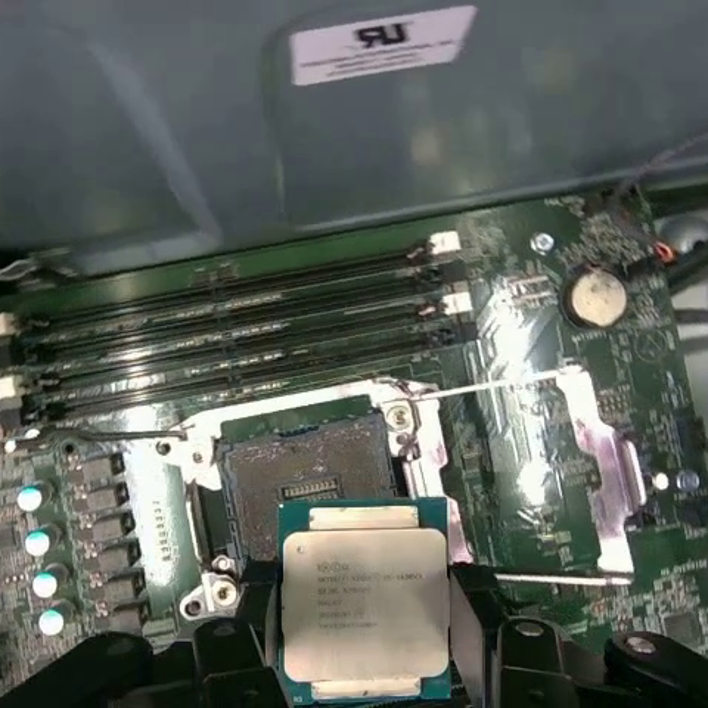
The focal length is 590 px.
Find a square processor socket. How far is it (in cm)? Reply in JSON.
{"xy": [337, 460], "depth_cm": 20.3}
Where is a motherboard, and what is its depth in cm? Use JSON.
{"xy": [84, 450], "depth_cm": 20.3}
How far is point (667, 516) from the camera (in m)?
0.21
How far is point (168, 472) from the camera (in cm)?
20.4
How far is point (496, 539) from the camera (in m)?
0.21
